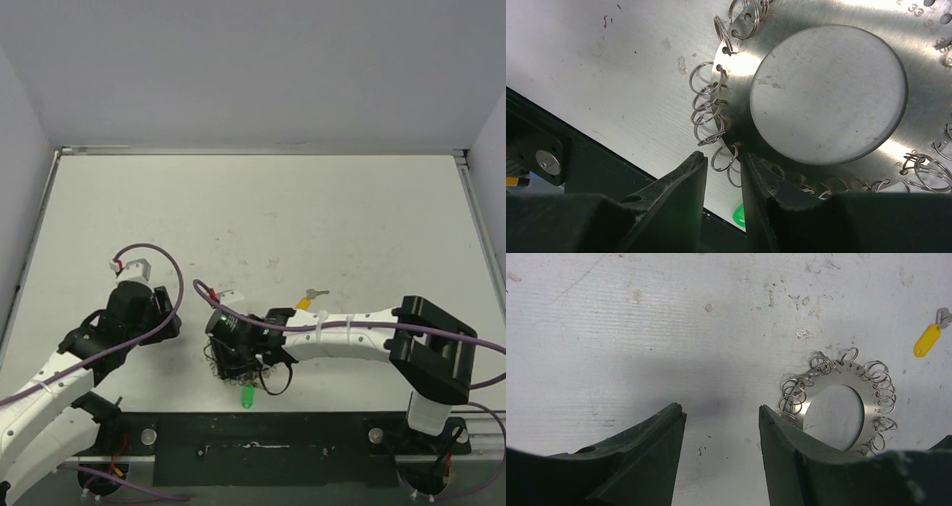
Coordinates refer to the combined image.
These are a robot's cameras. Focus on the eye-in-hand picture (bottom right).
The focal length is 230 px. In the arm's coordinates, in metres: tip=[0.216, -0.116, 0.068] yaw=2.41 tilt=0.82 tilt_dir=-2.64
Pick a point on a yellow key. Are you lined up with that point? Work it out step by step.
Yellow key: pixel (928, 340)
Spot straight below the gripper: (700, 393)
Gap right in the image ≈ 0.293 m
Gap up in the image ≈ 0.054 m
Image right, in the arm's axes = (cos(yaw), sin(yaw)) = (cos(2.41), sin(2.41)) = (-0.744, 0.668)
Image up, in the arm's axes = (-sin(yaw), cos(yaw)) = (-0.668, -0.744)
Move = gap right × image right + gap up × image up = 0.293 × (-0.744, 0.668) + 0.054 × (-0.668, -0.744) = (-0.254, 0.156) m
New position = tip + move = (0.216, -0.116) + (-0.254, 0.156) = (-0.038, 0.040) m
Length of the move = √((-0.254)² + 0.156²) = 0.298 m
Lined up (within 0.02 m)? 0.298 ≥ 0.02, so no
